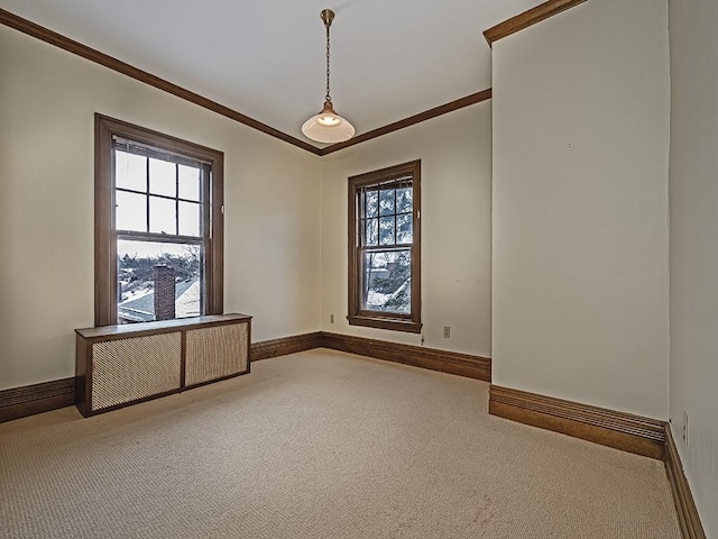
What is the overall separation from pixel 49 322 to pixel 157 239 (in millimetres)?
1082

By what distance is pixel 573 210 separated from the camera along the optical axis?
237 cm

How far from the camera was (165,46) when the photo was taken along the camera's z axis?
292cm

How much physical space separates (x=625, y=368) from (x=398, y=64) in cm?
284

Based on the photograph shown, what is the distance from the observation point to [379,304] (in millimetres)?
4578

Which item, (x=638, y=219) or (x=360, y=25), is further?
(x=360, y=25)

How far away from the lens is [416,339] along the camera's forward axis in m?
4.12

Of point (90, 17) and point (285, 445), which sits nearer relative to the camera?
point (285, 445)

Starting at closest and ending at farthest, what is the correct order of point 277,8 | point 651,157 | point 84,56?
point 651,157 < point 277,8 < point 84,56

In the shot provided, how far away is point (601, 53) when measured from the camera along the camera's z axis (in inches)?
90.2

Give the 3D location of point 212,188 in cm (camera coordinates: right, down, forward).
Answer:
(-155, -86, 390)

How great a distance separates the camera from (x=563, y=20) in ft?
8.01

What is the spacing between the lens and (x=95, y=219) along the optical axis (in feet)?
9.93

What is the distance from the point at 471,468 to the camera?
193 centimetres

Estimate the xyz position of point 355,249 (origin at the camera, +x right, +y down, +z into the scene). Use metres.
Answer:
(-0.05, -0.25, 4.73)

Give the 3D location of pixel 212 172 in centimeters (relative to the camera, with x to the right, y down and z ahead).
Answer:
(-155, -103, 390)

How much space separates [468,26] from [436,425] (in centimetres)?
286

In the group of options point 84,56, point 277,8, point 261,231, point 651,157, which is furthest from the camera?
point 261,231

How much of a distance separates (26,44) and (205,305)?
8.15 ft

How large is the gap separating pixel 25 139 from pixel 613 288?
4119 mm

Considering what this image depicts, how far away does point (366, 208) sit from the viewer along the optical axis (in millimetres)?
4738

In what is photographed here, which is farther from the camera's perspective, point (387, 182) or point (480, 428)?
point (387, 182)

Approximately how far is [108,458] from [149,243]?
2.02 m
